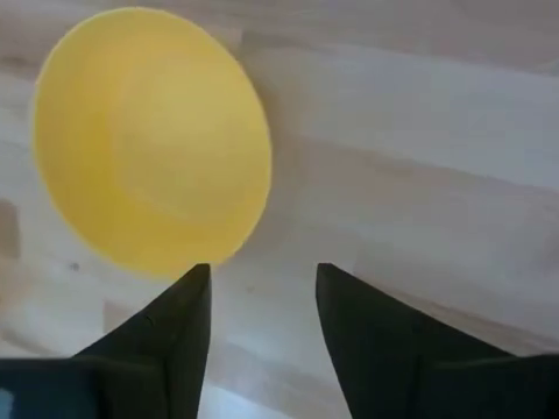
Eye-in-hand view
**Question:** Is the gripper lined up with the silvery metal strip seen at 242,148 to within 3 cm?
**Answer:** can't see any silvery metal strip

